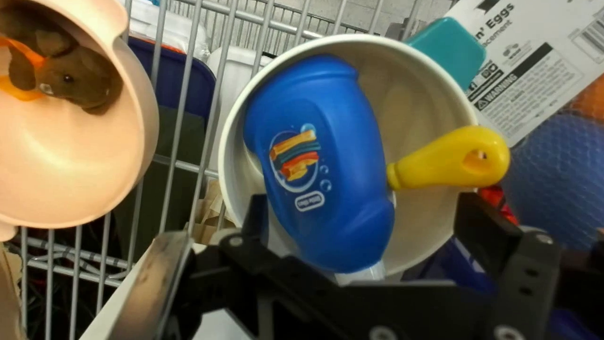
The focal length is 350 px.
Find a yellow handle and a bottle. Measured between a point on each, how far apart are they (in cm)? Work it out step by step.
Yellow handle: pixel (448, 161), depth ~ 15.3 cm
Bottle: pixel (330, 155), depth ~ 15.7 cm
Gap in the image plane ~ 5.2 cm
Depth gap = 15.7 - 15.3 = 0.4 cm
Straight-line distance = sqrt(gap in the image plane**2 + depth gap**2) = sqrt(5.2**2 + 0.4**2) = 5.2 cm
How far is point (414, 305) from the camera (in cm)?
8.8
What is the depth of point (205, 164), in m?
0.239
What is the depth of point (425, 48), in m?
0.155
